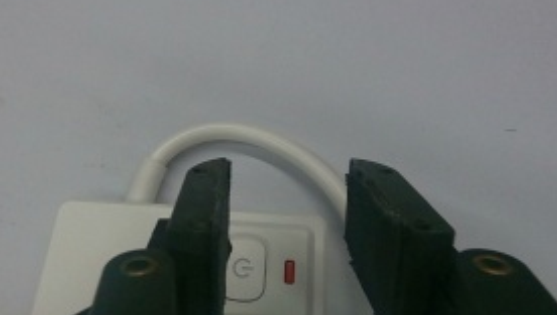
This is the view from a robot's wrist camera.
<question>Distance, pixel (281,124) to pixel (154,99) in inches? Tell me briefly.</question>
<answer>2.1 in or so.</answer>
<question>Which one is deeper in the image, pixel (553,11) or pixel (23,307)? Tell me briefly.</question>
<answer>I'd go with pixel (553,11).</answer>
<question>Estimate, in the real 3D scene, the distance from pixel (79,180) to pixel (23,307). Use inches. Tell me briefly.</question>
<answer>I get 1.9 in.</answer>
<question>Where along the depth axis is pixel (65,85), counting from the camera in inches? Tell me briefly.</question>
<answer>It's 7.1 in away.</answer>
